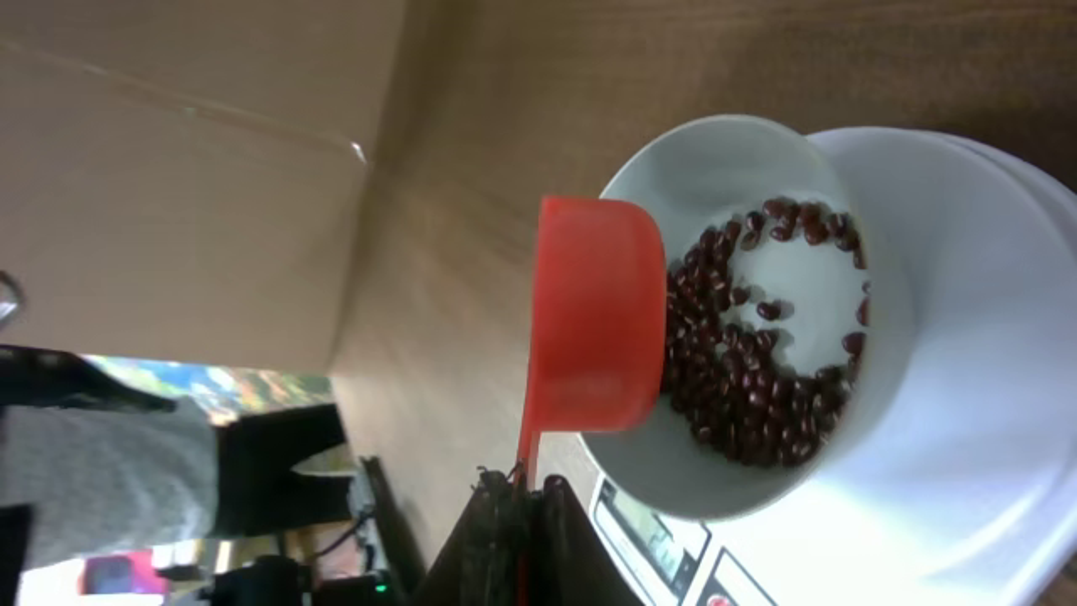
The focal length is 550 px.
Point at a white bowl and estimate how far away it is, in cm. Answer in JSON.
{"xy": [731, 160], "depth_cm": 17.8}
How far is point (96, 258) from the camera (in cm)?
77.9
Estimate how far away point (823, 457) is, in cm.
12.3
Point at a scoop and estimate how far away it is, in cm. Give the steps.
Position in the image: (599, 258)
Opposite edges: (532, 339), (661, 351)
Span in pixels = √((661 − 532)² + (351 − 339)²) = 130 px
Real span ≈ 3.0 cm
Distance from the camera = focal length × real span ÷ span in pixels = 550 × 3.0 ÷ 130 = 12.7 cm
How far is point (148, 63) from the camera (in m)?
0.720
